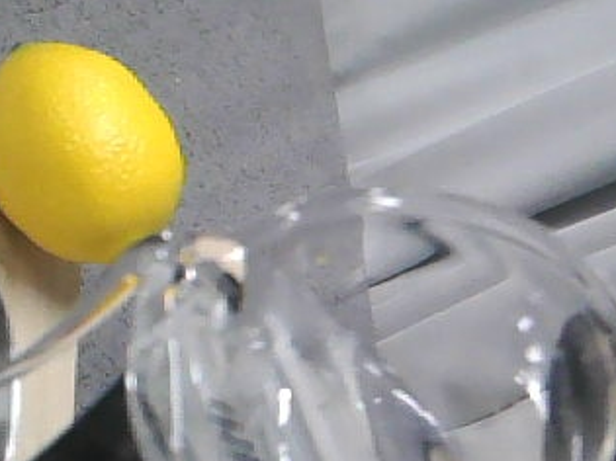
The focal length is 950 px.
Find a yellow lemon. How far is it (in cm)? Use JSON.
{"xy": [81, 155], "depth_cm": 32.4}
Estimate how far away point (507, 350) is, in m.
0.113
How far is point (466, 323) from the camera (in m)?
0.116
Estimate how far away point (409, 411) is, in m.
0.122
